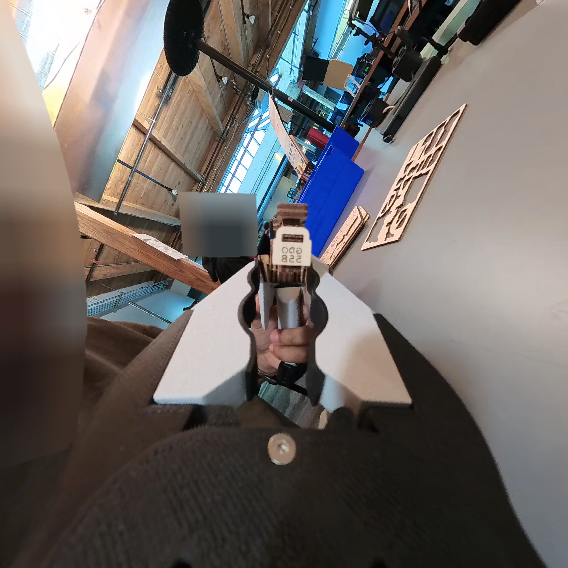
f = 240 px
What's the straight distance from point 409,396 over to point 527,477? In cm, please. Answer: 6.6 centimeters
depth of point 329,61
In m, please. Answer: 2.244 meters
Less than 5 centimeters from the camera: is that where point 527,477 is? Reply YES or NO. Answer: NO
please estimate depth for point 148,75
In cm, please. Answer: 204.5 centimeters
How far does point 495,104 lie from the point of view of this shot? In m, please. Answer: 0.207 meters
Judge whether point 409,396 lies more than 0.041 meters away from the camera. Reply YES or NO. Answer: YES
